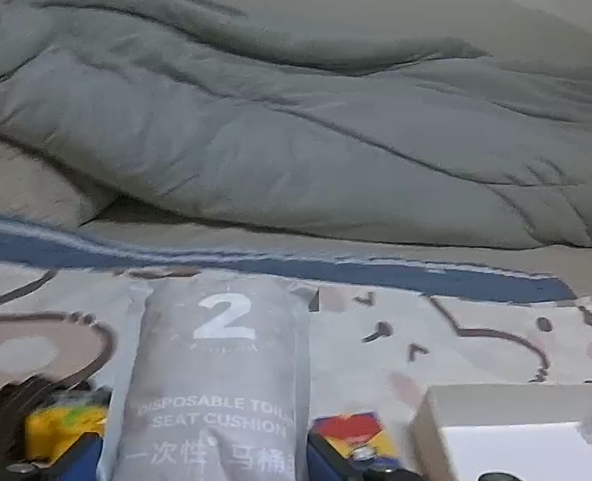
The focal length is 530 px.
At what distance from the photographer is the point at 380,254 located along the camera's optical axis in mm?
727

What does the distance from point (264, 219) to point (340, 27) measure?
64.7 centimetres

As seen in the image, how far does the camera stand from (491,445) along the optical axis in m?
0.44

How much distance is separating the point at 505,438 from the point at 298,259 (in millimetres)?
331

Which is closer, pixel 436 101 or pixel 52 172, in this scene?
pixel 52 172

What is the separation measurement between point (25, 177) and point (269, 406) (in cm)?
57.8

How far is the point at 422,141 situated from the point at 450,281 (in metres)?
0.24

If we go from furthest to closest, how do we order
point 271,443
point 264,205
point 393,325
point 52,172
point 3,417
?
point 264,205, point 52,172, point 393,325, point 3,417, point 271,443

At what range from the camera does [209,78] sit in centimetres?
79.4

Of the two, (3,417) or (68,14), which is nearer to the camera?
(3,417)

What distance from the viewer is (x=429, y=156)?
2.609 feet

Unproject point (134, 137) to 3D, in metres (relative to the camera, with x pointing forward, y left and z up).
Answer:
(0.647, 0.201, 0.136)

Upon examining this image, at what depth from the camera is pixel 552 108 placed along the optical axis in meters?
1.03

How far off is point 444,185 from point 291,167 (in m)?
0.24

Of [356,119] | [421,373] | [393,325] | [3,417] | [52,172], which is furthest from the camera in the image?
[356,119]

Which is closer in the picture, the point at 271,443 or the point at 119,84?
the point at 271,443

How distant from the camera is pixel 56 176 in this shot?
0.64 meters

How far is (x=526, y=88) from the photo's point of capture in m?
1.04

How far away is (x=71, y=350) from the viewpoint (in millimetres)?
453

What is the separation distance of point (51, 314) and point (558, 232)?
0.81 m

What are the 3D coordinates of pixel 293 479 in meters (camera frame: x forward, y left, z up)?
(0.121, -0.001, -0.059)

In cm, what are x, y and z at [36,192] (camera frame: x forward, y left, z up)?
(60.0, 31.8, 6.8)

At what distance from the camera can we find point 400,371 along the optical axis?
20.03 inches
